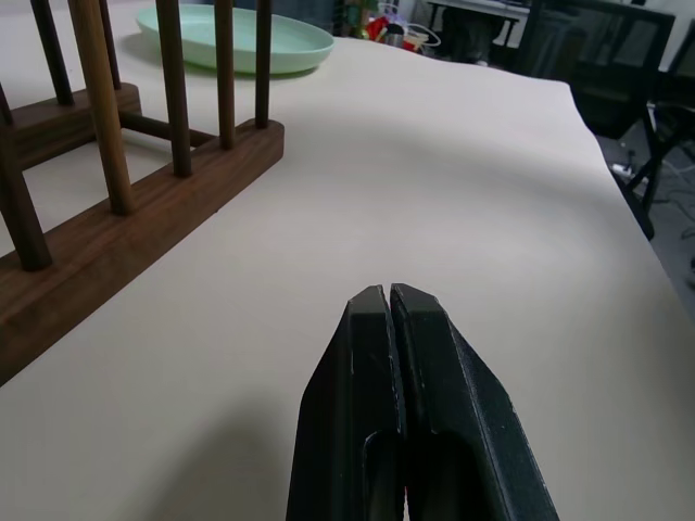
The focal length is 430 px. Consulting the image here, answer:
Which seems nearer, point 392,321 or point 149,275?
point 392,321

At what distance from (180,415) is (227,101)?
0.15 metres

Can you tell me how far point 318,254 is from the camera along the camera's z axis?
0.609 ft

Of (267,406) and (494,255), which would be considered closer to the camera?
(267,406)

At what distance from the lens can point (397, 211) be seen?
22.2 centimetres

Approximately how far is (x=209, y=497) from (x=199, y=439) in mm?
16

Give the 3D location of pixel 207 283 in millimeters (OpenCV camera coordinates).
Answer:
(-53, 9, 162)

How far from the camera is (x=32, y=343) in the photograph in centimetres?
12.3

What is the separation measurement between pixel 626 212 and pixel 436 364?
0.26 metres

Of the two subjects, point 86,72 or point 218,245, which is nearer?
point 86,72

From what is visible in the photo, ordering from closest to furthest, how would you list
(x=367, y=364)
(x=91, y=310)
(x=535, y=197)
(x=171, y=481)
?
1. (x=367, y=364)
2. (x=171, y=481)
3. (x=91, y=310)
4. (x=535, y=197)

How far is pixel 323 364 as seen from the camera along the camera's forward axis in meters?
0.07

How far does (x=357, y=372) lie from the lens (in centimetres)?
6.6

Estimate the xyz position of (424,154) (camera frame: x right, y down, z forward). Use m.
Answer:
(0.051, -0.071, 0.284)

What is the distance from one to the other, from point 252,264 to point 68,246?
0.210 ft

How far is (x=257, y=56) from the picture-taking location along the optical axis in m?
0.23

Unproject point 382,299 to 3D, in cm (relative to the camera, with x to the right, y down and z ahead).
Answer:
(0.7, 0.8, 8.5)

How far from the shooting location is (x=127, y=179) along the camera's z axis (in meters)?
0.15

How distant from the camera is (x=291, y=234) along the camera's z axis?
0.637 ft

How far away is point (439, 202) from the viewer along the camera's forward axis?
23.5 cm

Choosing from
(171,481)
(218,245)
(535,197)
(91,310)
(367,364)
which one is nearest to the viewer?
(367,364)

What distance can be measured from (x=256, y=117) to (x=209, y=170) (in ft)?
0.20

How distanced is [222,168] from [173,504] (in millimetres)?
144
